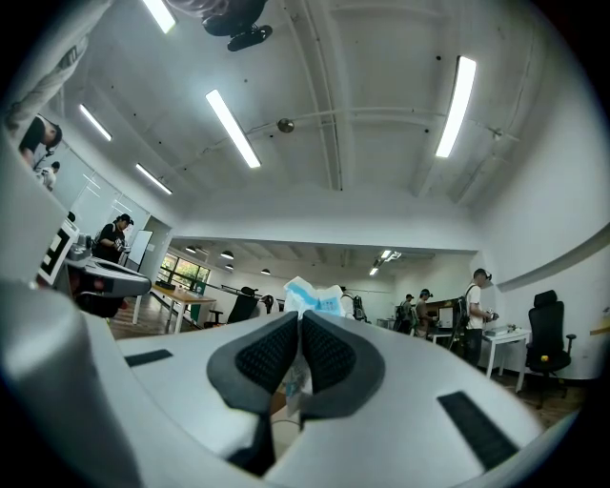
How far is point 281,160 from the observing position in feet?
8.768

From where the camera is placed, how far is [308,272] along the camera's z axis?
6274mm

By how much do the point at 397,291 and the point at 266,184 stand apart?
6.175 metres

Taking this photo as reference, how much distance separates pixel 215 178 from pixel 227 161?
2.935 ft

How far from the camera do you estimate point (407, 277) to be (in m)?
4.832

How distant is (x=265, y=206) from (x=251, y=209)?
1.321 ft

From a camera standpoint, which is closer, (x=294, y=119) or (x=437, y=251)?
(x=294, y=119)

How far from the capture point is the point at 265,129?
208.4 cm

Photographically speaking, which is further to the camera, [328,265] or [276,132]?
[328,265]

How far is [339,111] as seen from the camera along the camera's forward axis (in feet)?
4.093

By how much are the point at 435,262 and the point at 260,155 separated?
5.418 meters

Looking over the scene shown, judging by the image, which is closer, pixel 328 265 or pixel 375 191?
pixel 375 191

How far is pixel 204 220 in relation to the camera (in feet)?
12.321

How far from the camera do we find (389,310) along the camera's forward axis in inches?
192.79

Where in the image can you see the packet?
[315, 296]

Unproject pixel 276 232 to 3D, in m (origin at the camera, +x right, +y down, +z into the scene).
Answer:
(-0.542, -0.181, 2.872)

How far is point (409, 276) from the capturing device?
4.726 metres

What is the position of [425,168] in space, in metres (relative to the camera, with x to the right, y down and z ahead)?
(2.105, -1.258, 1.875)
